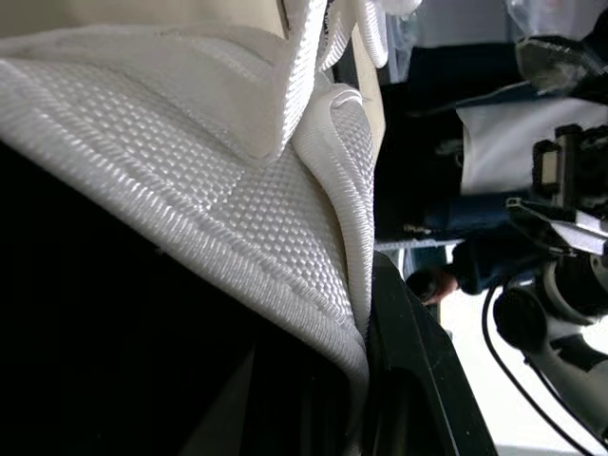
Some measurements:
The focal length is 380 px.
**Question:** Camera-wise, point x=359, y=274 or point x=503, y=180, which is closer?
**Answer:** point x=359, y=274

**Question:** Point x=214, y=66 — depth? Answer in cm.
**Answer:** 7.1

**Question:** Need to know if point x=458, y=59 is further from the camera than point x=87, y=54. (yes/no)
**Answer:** Yes

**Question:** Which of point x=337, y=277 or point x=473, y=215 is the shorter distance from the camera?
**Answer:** point x=337, y=277

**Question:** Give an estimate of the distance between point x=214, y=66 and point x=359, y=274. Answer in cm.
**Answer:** 4.8

